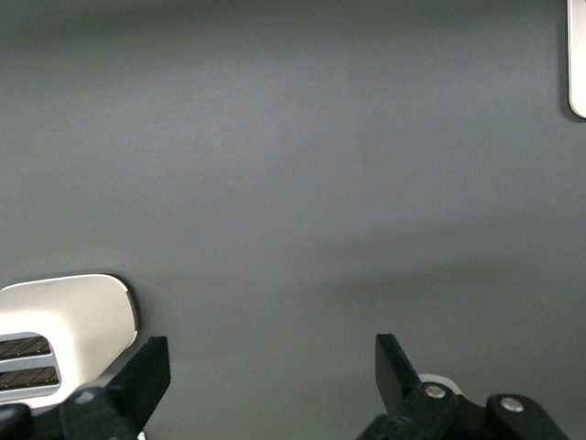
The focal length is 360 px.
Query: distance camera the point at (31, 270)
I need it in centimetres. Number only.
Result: 58.8
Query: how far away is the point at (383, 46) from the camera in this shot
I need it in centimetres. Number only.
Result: 51.9
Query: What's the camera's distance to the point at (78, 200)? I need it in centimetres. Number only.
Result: 56.6
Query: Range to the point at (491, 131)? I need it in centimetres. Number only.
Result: 53.7
